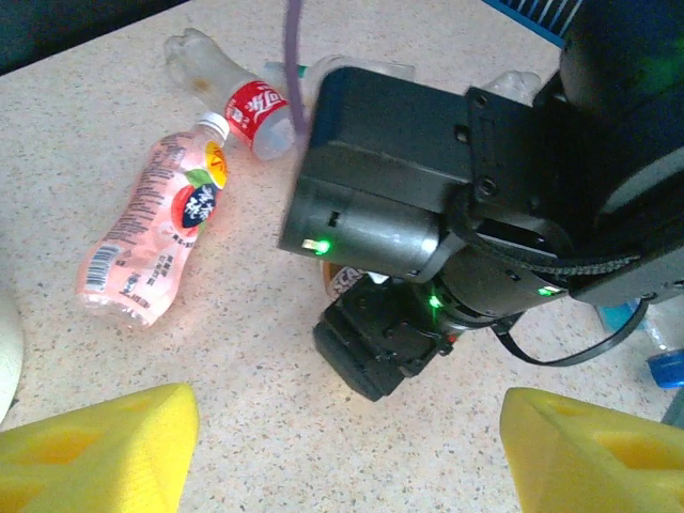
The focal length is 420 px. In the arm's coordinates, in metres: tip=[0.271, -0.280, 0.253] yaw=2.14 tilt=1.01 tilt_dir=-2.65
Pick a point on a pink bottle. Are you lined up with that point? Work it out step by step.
Pink bottle: pixel (129, 273)
Where the gripper would land if lowered vertically: (311, 471)
Gap right in the picture ≈ -0.135 m
Gap up in the picture ≈ 0.120 m
Picture right, in the arm's axes = (cos(yaw), sin(yaw)) = (cos(2.14), sin(2.14)) = (-0.539, 0.842)
Picture up, in the arm's axes = (-sin(yaw), cos(yaw)) = (-0.842, -0.539)
Move = gap right × picture right + gap up × picture up = -0.135 × (-0.539, 0.842) + 0.120 × (-0.842, -0.539) = (-0.028, -0.178) m
New position = tip + move = (0.271, -0.280) + (-0.028, -0.178) = (0.243, -0.458) m
Length of the move = √((-0.028)² + (-0.178)²) = 0.180 m
Lined up (within 0.02 m)? 0.180 ≥ 0.02, so no
